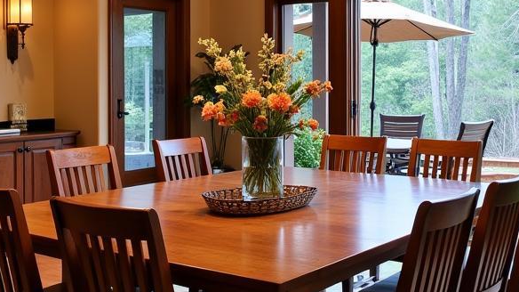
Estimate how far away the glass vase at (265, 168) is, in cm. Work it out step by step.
Endpoints: (262, 137), (263, 198)
Actual size: about 25.0 cm
Size in pixels = sqrt((263 - 262)^2 + (198 - 137)^2) = 61 px
Focal length: about 740 px
Distance = focal length * actual size / size in pixels = 740 * 25.0 / 61 = 303.3 cm
